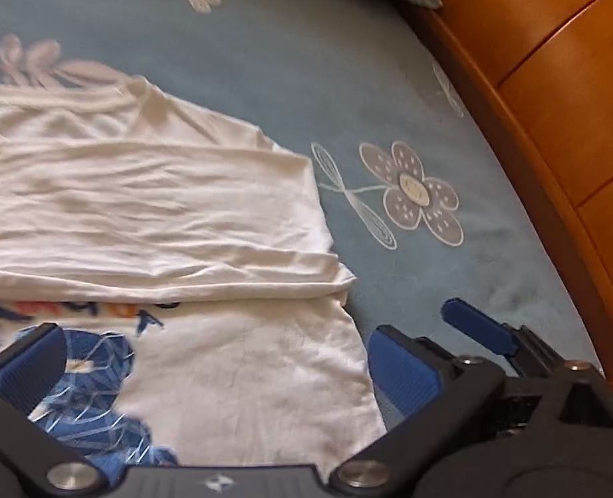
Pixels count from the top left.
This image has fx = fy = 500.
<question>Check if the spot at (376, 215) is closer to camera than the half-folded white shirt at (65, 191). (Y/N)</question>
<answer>N</answer>
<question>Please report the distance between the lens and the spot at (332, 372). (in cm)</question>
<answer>35.4 cm</answer>
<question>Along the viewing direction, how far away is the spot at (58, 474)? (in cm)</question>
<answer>5.8 cm</answer>
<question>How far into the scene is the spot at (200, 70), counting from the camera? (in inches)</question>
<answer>17.6 in</answer>
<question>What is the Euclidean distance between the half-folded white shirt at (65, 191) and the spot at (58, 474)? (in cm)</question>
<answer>26.8 cm</answer>
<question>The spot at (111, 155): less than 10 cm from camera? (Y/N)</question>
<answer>N</answer>
